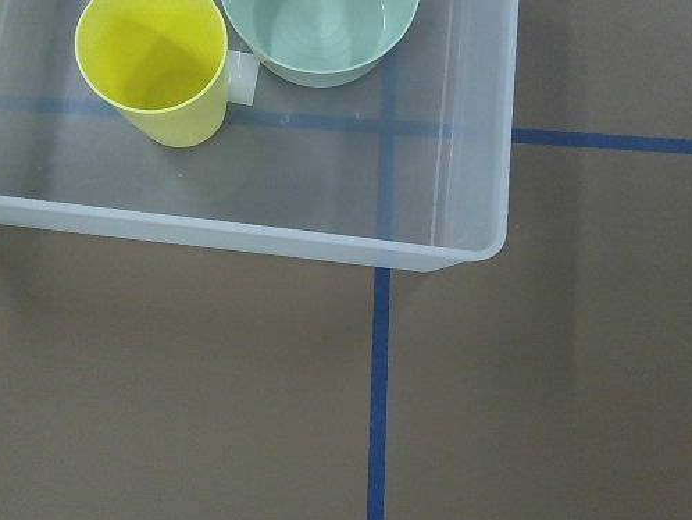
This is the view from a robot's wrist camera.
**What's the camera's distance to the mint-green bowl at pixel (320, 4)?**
approx. 423 millimeters

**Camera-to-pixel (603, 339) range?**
approx. 399 millimeters

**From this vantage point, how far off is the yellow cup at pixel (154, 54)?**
approx. 391 millimeters

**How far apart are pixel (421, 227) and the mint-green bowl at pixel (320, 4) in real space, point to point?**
approx. 160 millimeters

